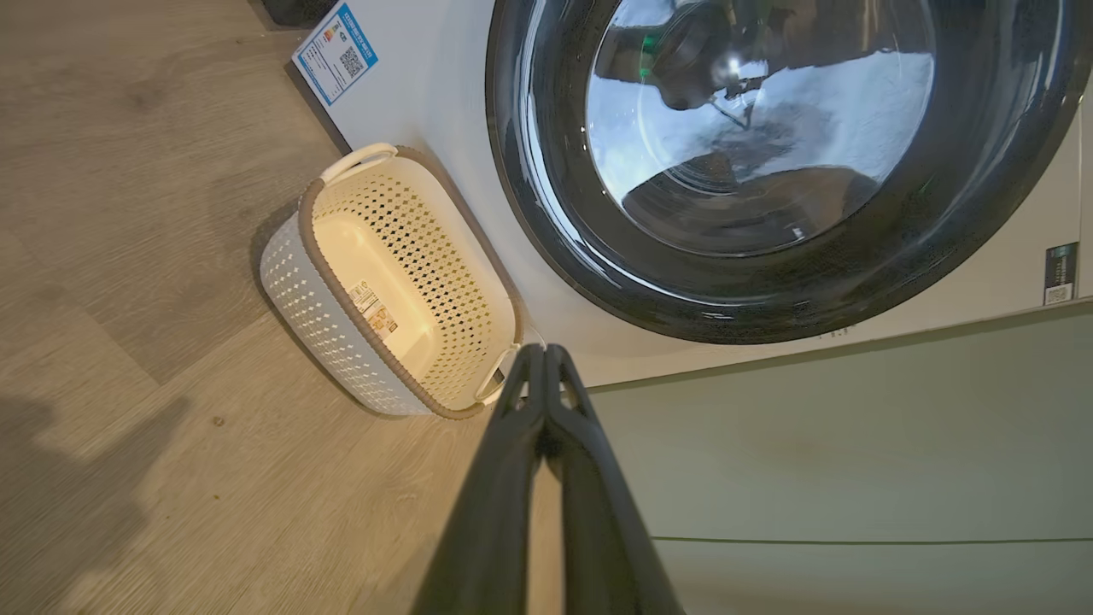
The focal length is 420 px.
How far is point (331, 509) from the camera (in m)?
0.451
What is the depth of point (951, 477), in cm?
51.0
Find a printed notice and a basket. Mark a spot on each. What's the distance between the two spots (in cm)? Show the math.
Printed notice: at (336, 56), depth ≈ 49.9 cm
Basket: at (385, 278), depth ≈ 58.2 cm
Offset in the image plane ≈ 27.0 cm
Depth offset = 58.2 − 49.9 = 8.3 cm
Straight-line distance = √(offset in the image plane² + depth offset²) = √(27.0² + 8.3²) = 28.2 cm
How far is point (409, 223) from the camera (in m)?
0.566
